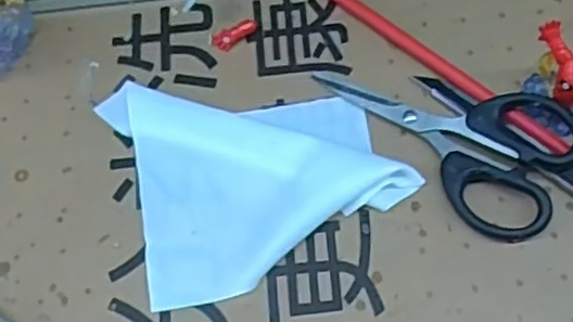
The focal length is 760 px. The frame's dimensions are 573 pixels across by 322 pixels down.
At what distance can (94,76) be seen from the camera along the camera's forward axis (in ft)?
1.267

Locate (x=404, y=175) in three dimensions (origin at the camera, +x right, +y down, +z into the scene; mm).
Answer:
(54, 6, 341)

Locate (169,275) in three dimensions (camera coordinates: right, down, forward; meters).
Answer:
(-0.051, 0.051, 0.338)

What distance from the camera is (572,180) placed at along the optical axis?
33.1 cm

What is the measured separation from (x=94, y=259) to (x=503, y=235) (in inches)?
7.15

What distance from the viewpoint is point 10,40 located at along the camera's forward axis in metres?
0.376

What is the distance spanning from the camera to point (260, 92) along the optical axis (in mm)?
374

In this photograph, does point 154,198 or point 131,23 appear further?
point 131,23

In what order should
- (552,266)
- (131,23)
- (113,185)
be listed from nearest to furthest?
(552,266)
(113,185)
(131,23)

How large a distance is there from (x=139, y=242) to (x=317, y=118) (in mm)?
100

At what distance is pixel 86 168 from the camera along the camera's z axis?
0.366 meters

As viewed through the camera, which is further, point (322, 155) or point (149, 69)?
point (149, 69)

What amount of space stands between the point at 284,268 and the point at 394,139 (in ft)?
0.264

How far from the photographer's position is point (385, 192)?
339 millimetres

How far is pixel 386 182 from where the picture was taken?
0.339 metres

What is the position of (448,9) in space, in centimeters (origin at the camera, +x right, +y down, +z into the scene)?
(8.4, -7.9, 38.8)

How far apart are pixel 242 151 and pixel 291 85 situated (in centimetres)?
4.6

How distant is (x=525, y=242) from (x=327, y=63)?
132 millimetres

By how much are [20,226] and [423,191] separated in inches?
7.24

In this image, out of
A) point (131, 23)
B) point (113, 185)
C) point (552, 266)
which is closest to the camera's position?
point (552, 266)

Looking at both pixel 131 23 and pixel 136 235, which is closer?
pixel 136 235

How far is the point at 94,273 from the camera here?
342 mm

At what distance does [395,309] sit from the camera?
322 millimetres
